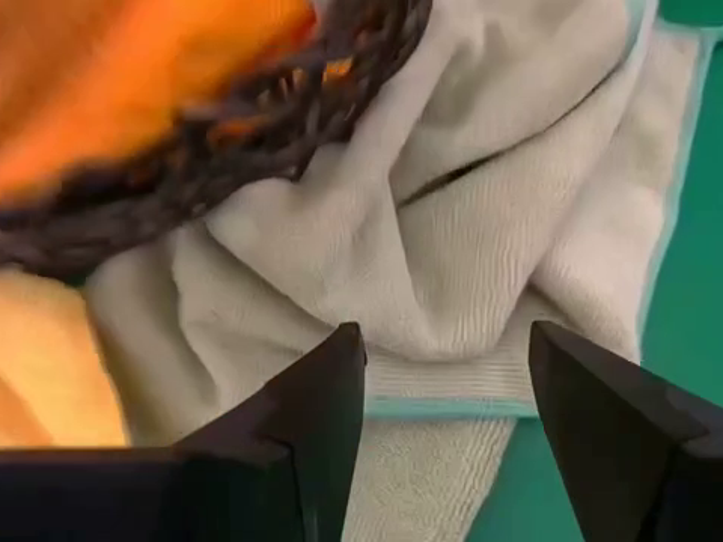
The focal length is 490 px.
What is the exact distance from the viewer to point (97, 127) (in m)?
0.169

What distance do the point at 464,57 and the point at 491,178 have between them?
0.145 ft

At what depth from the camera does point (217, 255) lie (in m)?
0.180

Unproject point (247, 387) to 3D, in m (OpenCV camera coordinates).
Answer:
(-0.039, 0.041, 0.174)

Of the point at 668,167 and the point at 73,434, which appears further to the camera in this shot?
the point at 668,167

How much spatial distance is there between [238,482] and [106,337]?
0.146 meters

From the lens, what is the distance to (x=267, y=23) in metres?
0.172

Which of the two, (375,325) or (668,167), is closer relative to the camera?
(375,325)

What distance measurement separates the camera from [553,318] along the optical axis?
6.80 inches

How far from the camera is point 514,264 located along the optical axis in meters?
0.166

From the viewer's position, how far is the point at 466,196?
0.579 ft

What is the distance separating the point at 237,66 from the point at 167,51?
23mm

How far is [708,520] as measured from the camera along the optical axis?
1.99 inches

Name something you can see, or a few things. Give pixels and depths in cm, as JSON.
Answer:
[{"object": "pale green towel", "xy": [490, 226], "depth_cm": 17.1}]

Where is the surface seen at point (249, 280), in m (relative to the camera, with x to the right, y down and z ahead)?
(-0.039, 0.003, 0.177)

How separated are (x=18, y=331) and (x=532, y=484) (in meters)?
0.176

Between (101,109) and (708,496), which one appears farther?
(101,109)

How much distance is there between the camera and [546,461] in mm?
169
